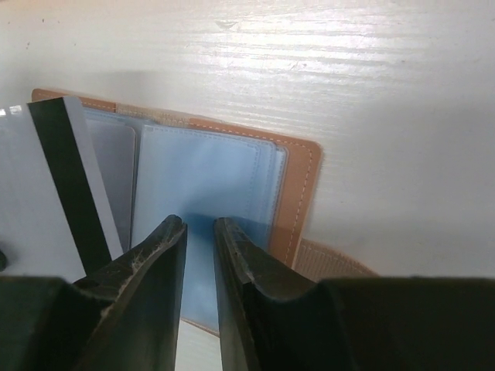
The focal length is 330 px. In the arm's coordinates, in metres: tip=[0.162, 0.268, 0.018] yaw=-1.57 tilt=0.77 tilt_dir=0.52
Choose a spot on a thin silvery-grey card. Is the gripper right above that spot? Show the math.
Thin silvery-grey card: at (12, 194)
Where the gripper would land: (206, 220)
Gap right in the image: about -0.059 m
Gap up in the image: about 0.018 m
Image right, in the arm's axes = (cos(yaw), sin(yaw)) = (cos(-1.57), sin(-1.57)) = (0.001, -1.000)
Image up, in the arm's axes = (-sin(yaw), cos(yaw)) = (1.000, 0.001)
Move = gap right * image right + gap up * image up = -0.059 * (0.001, -1.000) + 0.018 * (1.000, 0.001) = (0.018, 0.059) m
Target = tip + move = (0.162, 0.268) + (0.018, 0.059) = (0.180, 0.327) m
Distance to move = sqrt(0.018^2 + 0.059^2) = 0.062 m
Lined up (within 0.02 m)? 0.062 >= 0.02, so no
